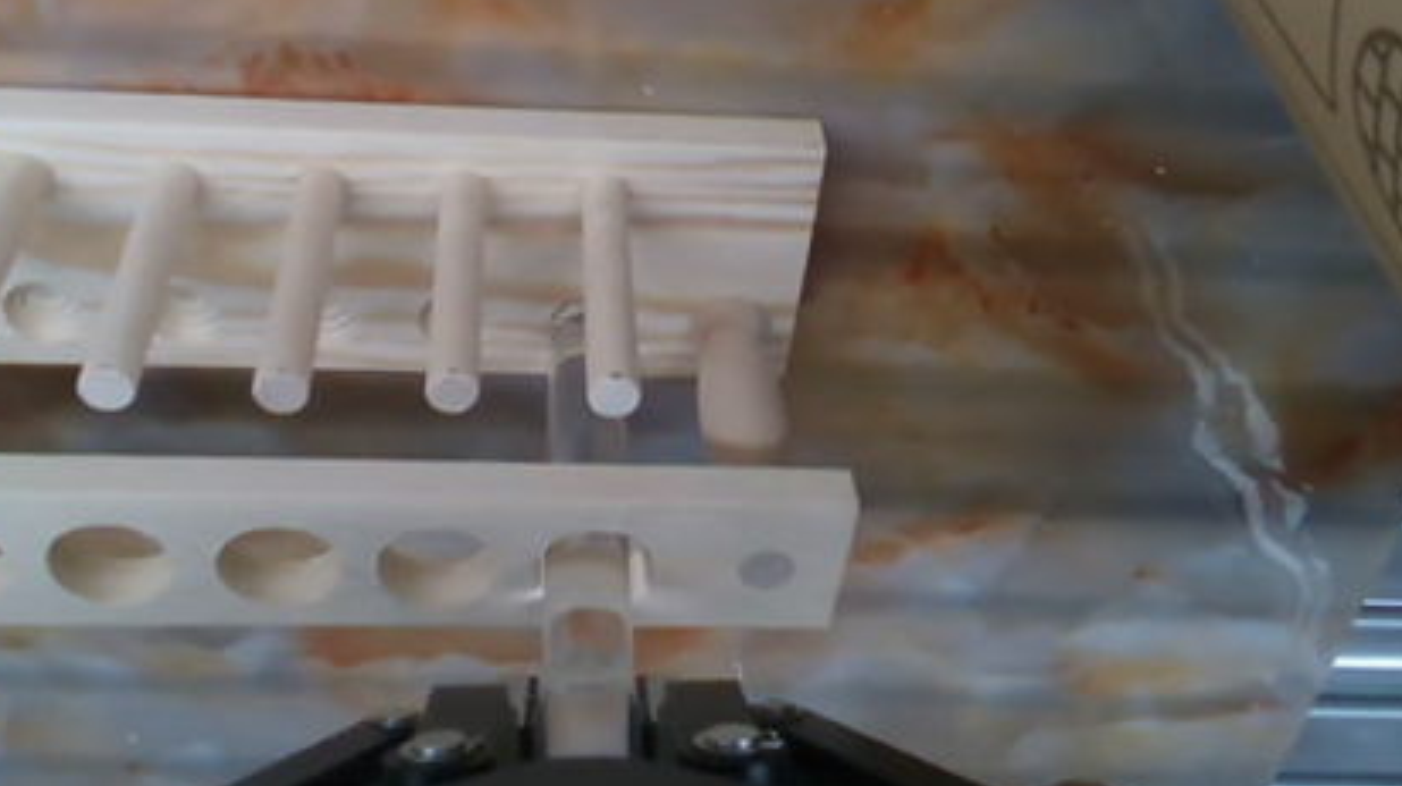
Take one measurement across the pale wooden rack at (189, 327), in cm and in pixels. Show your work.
Physical size: about 10.2 cm
Edge pixels: (184, 623), (194, 99)
Size in the image = sqrt((194 - 184)^2 + (623 - 99)^2) = 524 px
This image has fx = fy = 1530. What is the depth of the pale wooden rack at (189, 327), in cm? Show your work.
Depth = focal length * physical size / size in the image = 1530 * 10.2 / 524 = 29.8 cm
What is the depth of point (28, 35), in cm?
30.2
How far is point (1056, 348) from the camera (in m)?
0.366
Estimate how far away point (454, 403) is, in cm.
26.6
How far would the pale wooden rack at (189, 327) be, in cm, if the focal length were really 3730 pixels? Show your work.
Depth = focal length * physical size / size in the image = 3730 * 10.2 / 524 = 72.6 cm
